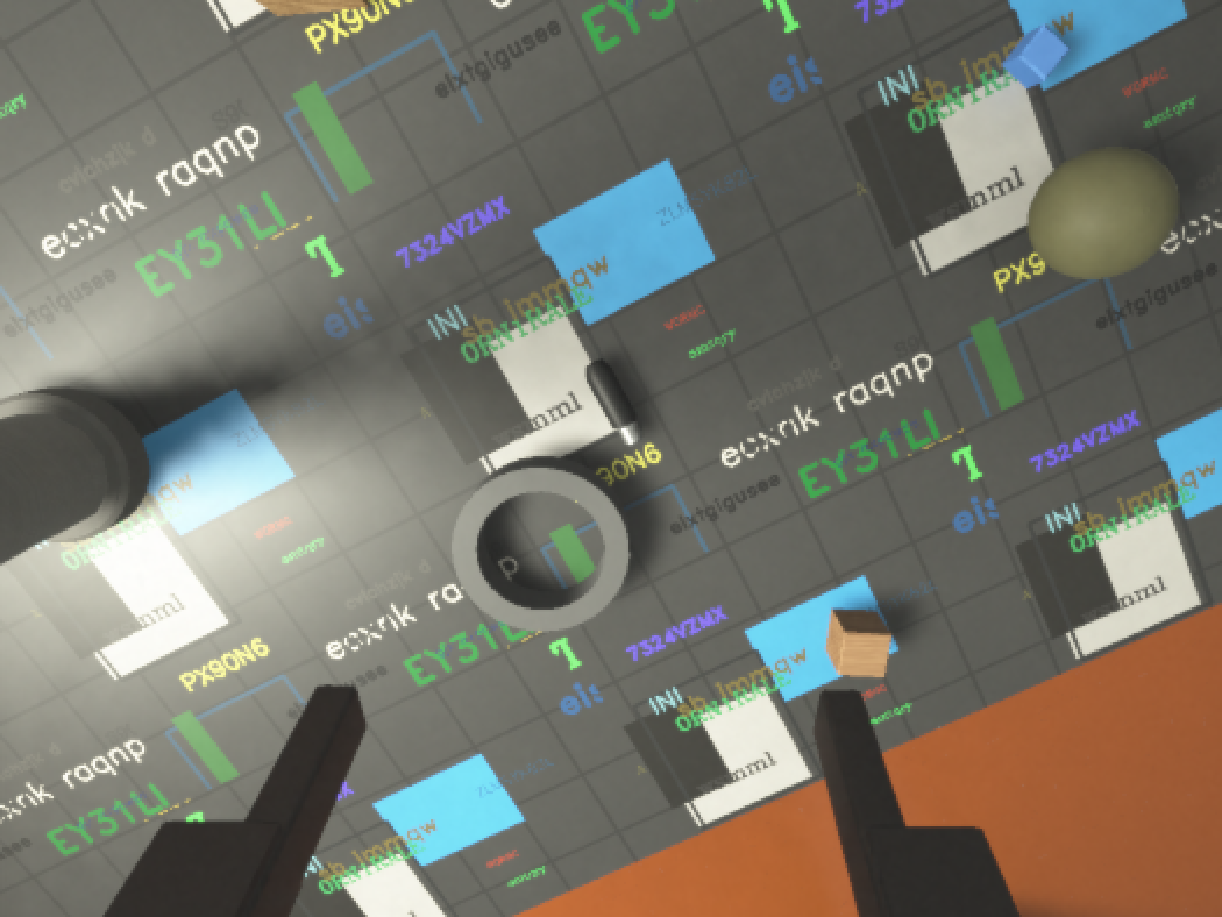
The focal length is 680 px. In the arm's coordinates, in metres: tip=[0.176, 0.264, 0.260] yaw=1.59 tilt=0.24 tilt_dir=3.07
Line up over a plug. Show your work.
Plug: pixel (613, 401)
Going straight down, the gripper lands at: (616, 413)
Error right in the image: about -0.002 m
Error up in the image: about 0.007 m
Image right, in the arm's axes = (cos(yaw), sin(yaw)) = (cos(1.59), sin(1.59)) = (-0.019, 1.000)
Image up, in the arm's axes = (-sin(yaw), cos(yaw)) = (-1.000, -0.019)
Move = error right * image right + error up * image up = -0.002 * (-0.019, 1.000) + 0.007 * (-1.000, -0.019) = (-0.007, -0.002) m
Goal = tip + move = (0.176, 0.264) + (-0.007, -0.002) = (0.169, 0.262) m
Distance to move = sqrt((-0.007)^2 + (-0.002)^2) = 0.007 m
Lined up before the move (within 0.02 m)? 0.007 < 0.02, so yes
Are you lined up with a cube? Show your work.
Cube: pixel (857, 643)
Going straight down, the gripper lands at: (616, 413)
Error right in the image: about 0.148 m
Error up in the image: about -0.141 m
Image right, in the arm's axes = (cos(yaw), sin(yaw)) = (cos(1.59), sin(1.59)) = (-0.019, 1.000)
Image up, in the arm's axes = (-sin(yaw), cos(yaw)) = (-1.000, -0.019)
Move = error right * image right + error up * image up = 0.148 * (-0.019, 1.000) + (-0.141) * (-1.000, -0.019) = (0.138, 0.151) m
Goal = tip + move = (0.176, 0.264) + (0.138, 0.151) = (0.314, 0.415) m
Distance to move = sqrt(0.138^2 + 0.151^2) = 0.205 m
Lined up (within 0.02 m)? 0.205 >= 0.02, so no
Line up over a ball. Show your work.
Ball: pixel (1104, 212)
Going straight down, the gripper lands at: (616, 413)
Error right in the image: about 0.237 m
Error up in the image: about 0.111 m
Image right, in the arm's axes = (cos(yaw), sin(yaw)) = (cos(1.59), sin(1.59)) = (-0.019, 1.000)
Image up, in the arm's axes = (-sin(yaw), cos(yaw)) = (-1.000, -0.019)
Move = error right * image right + error up * image up = 0.237 * (-0.019, 1.000) + 0.111 * (-1.000, -0.019) = (-0.116, 0.235) m
Goal = tip + move = (0.176, 0.264) + (-0.116, 0.235) = (0.060, 0.499) m
Distance to move = sqrt((-0.116)^2 + 0.235^2) = 0.262 m
Lined up before the move (within 0.02 m)? 0.262 >= 0.02, so no
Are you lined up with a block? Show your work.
Block: pixel (1036, 57)
Going straight down, the gripper lands at: (616, 413)
Error right in the image: about 0.218 m
Error up in the image: about 0.191 m
Image right, in the arm's axes = (cos(yaw), sin(yaw)) = (cos(1.59), sin(1.59)) = (-0.019, 1.000)
Image up, in the arm's axes = (-sin(yaw), cos(yaw)) = (-1.000, -0.019)
Move = error right * image right + error up * image up = 0.218 * (-0.019, 1.000) + 0.191 * (-1.000, -0.019) = (-0.195, 0.214) m
Goal = tip + move = (0.176, 0.264) + (-0.195, 0.214) = (-0.019, 0.478) m
Distance to move = sqrt((-0.195)^2 + 0.214^2) = 0.290 m
Lined up (within 0.02 m)? 0.290 >= 0.02, so no
